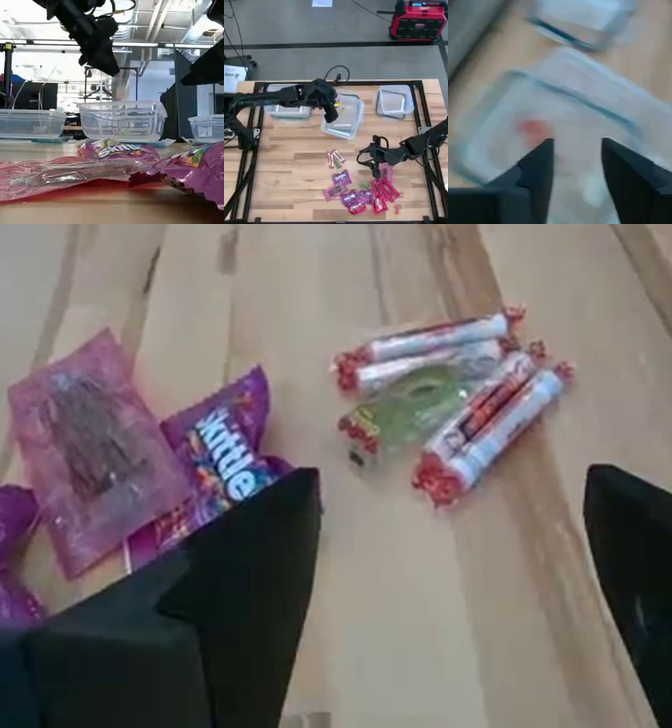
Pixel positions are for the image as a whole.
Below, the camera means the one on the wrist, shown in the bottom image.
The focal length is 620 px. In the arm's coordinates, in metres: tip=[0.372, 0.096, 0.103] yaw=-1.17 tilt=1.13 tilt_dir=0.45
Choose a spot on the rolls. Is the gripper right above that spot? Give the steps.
Rolls: at (487, 410)
Spot straight below the gripper: (464, 692)
Error right in the image ≈ 0.016 m
Error up in the image ≈ 0.102 m
Image right, in the arm's axes = (cos(yaw), sin(yaw)) = (cos(-1.17), sin(-1.17)) = (0.390, -0.921)
Image up, in the arm's axes = (-sin(yaw), cos(yaw)) = (0.921, 0.390)
Move = error right × image right + error up × image up = 0.016 × (0.390, -0.921) + 0.102 × (0.921, 0.390) = (0.100, 0.025) m
New position = tip + move = (0.372, 0.096) + (0.100, 0.025) = (0.472, 0.121) m
Distance to move = √(0.100² + 0.025²) = 0.103 m
Lined up (within 0.02 m)? 0.103 ≥ 0.02, so no
